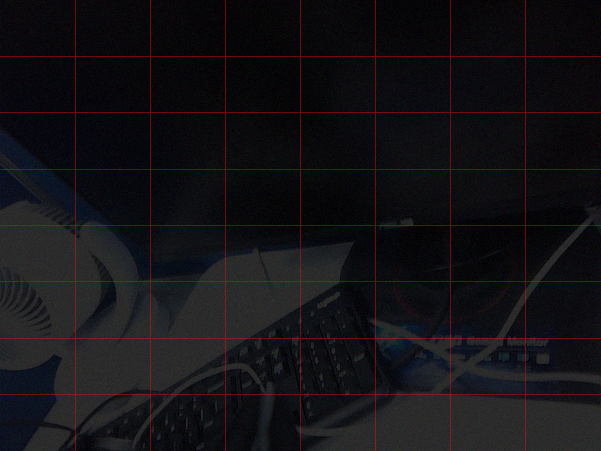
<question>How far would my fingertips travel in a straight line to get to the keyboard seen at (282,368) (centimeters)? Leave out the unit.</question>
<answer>34.7</answer>
